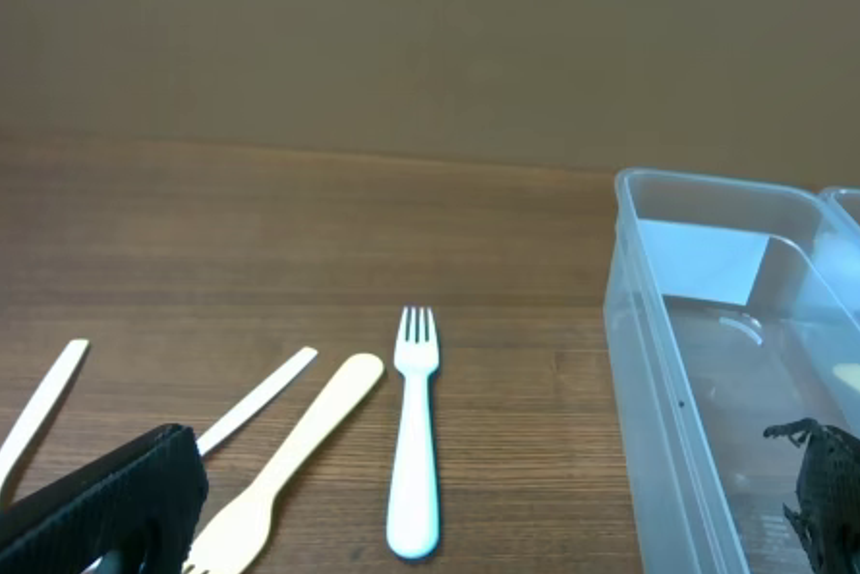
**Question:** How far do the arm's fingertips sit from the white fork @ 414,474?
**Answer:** 8.5 in

